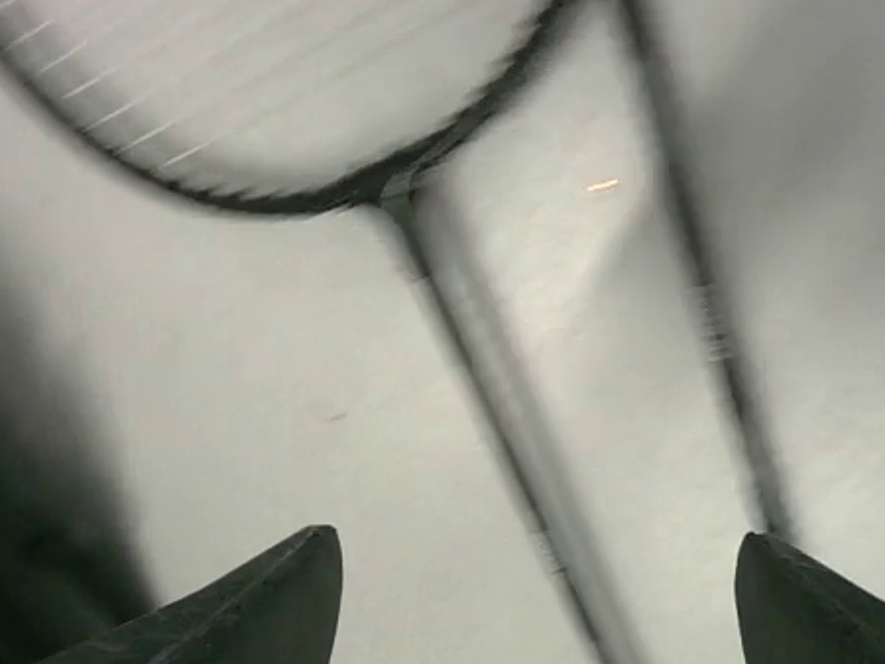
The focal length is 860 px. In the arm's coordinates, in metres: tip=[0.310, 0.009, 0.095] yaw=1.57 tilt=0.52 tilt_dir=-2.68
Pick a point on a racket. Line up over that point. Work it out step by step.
Racket: at (284, 95)
Spot straight below the gripper: (628, 372)
Gap right in the image ≈ -0.097 m
Gap up in the image ≈ 0.071 m
Image right, in the arm's axes = (cos(yaw), sin(yaw)) = (cos(1.57), sin(1.57)) = (0.001, 1.000)
Image up, in the arm's axes = (-sin(yaw), cos(yaw)) = (-1.000, 0.001)
Move = gap right * image right + gap up * image up = -0.097 * (0.001, 1.000) + 0.071 * (-1.000, 0.001) = (-0.071, -0.097) m
New position = tip + move = (0.310, 0.009) + (-0.071, -0.097) = (0.239, -0.088) m
Length of the move = sqrt((-0.071)^2 + (-0.097)^2) = 0.120 m
Lined up before moving (within 0.02 m)? 0.120 >= 0.02, so no
